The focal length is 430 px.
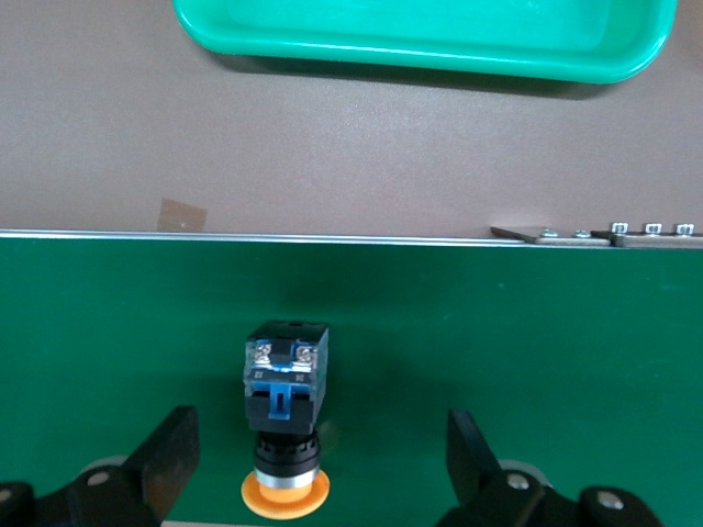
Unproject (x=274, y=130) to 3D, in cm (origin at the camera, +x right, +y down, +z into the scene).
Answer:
(-4.8, -8.0, 25.2)

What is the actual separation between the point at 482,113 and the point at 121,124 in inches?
8.50

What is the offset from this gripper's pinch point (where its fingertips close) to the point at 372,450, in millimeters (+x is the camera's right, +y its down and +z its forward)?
(20, 30, 40)

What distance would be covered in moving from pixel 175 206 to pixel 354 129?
0.121m

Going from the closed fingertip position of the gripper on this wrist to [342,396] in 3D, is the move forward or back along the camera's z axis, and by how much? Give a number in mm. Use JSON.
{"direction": "forward", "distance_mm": 37}

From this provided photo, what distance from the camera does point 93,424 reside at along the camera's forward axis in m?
0.212

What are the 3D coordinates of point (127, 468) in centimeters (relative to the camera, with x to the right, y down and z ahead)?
(-6.1, 5.5, 11.3)

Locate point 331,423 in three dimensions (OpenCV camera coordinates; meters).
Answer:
(-0.011, 0.076, 0.203)

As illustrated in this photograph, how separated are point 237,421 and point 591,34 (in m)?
0.276

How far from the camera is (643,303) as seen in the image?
186 millimetres

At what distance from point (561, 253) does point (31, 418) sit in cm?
26.9

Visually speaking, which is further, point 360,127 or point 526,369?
point 360,127

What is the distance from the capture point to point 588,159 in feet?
0.800

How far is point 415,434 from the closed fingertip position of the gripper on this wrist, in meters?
0.059

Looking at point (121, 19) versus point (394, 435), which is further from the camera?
point (121, 19)

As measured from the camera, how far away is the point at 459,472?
0.423ft

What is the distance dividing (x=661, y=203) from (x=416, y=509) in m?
0.219

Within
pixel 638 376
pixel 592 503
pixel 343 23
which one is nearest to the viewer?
pixel 592 503

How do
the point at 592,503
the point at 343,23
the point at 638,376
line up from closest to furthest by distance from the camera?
the point at 592,503 → the point at 638,376 → the point at 343,23

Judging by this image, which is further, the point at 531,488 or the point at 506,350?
the point at 506,350

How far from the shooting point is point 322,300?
0.194 meters

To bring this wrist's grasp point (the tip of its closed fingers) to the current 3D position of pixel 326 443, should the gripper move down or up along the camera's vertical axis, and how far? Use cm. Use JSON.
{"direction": "down", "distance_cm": 2.6}

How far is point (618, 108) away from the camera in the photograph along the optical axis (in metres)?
0.238

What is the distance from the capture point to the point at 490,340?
19.2 centimetres

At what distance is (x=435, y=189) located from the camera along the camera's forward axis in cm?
25.2

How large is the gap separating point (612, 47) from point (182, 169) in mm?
251

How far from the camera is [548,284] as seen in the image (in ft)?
0.611
